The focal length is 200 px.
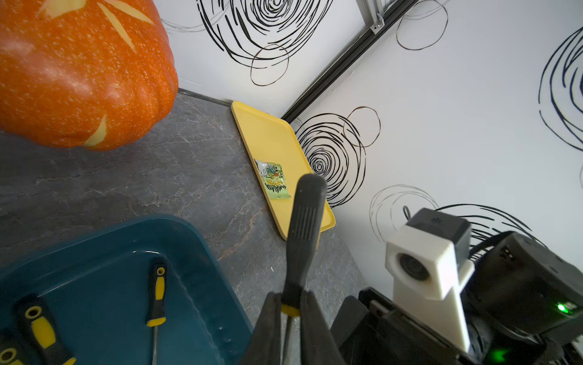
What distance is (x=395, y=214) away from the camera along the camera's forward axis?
628 millimetres

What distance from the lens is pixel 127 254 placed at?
229 mm

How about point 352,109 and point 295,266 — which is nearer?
point 295,266

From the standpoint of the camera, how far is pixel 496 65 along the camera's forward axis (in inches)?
19.11

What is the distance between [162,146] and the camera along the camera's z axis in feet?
1.110

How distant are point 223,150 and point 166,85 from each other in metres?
0.193

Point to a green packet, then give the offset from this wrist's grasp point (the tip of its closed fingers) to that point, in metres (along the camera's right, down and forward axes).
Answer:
[274,180], offset (-0.038, -0.061, 0.412)

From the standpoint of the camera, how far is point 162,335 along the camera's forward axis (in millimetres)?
221

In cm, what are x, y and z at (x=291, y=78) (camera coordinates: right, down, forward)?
(0.6, -31.1, 63.9)

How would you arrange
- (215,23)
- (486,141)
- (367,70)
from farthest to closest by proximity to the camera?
(367,70), (486,141), (215,23)

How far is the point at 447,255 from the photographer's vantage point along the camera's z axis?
0.106m

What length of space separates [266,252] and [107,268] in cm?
23.3

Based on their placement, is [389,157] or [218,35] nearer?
[218,35]

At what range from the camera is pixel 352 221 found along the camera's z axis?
2.296 feet

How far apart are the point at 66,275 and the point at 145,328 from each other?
0.087m

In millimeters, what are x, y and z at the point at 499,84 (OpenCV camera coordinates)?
(503, -224, 485)

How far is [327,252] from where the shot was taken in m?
0.547

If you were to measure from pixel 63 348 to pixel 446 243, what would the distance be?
28.9 cm
